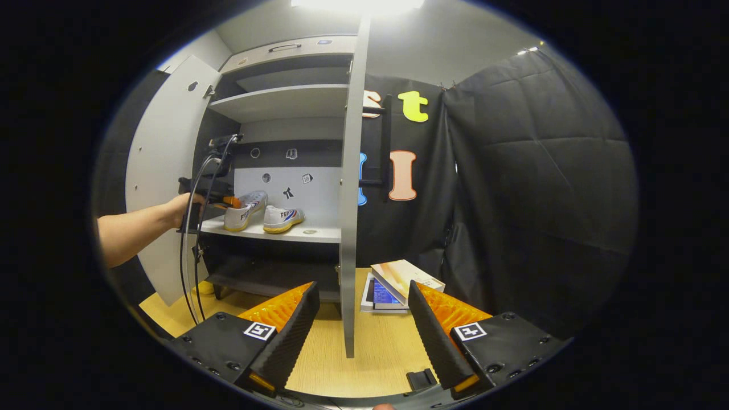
<question>the depth at the held shoe at column 245, row 212? (in centimetres)</question>
<answer>40.8</answer>
<question>the depth at the wooden table at column 376, row 347? (in centimetres)</question>
<answer>34.2</answer>
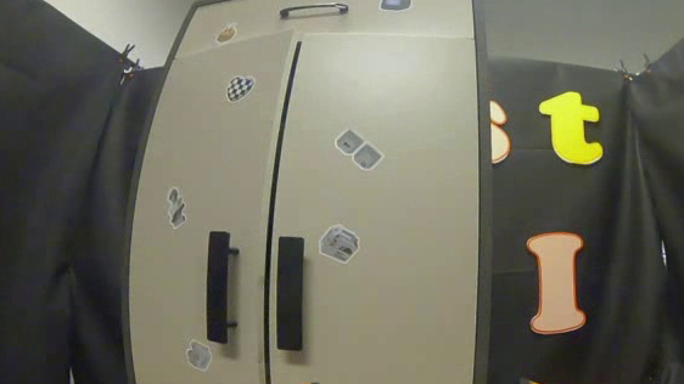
<question>the depth at the cabinet at column 319, row 266? (in centimetres)</question>
<answer>46.6</answer>
<question>the depth at pixel column 267, row 131? (in centimetres)</question>
<answer>53.2</answer>
